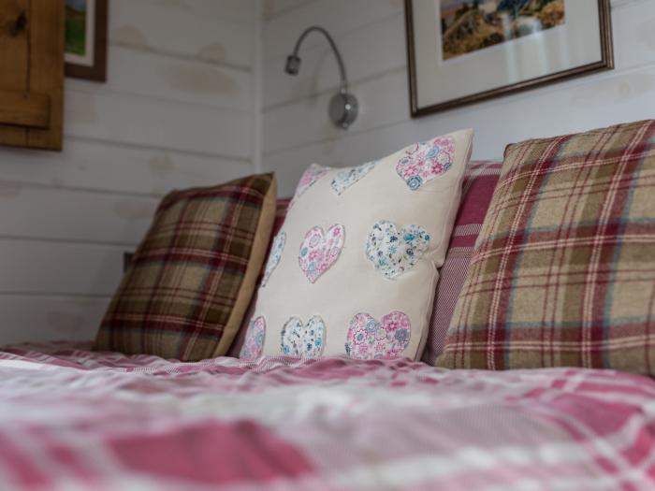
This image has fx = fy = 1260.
What depth would a depth sensor at the camera report for the spot at <563, 103> (m)? 2.55 m.
how far apart the wall-mounted reading lamp at <340, 99> and the plaid throw pillow at <193, 273>
Give it in m. 0.71 m.
Give me the depth of the wall-mounted reading lamp at <340, 99>. Give it in m. 3.04 m.
distance from camera to the plaid throw pillow at <193, 273> (m)? 2.55 m.
Q: distance between the maroon pillow at <454, 256> and the white cushion with hearts at <361, 255> (m)? 0.16 m.
what depth is the maroon pillow at <454, 256> at
Give it in m. 2.22 m.
